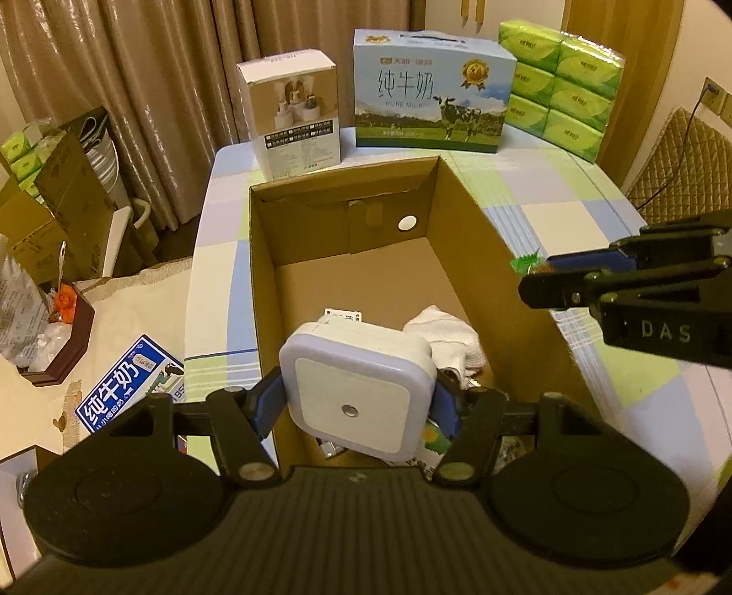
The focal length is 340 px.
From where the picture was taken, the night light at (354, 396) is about 12.4 centimeters away.
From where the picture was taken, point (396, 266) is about 42.5 centimeters away.
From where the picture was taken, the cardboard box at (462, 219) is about 33.8 centimeters away.
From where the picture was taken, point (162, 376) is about 52.3 centimeters away.
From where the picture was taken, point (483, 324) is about 34.2 centimeters away.
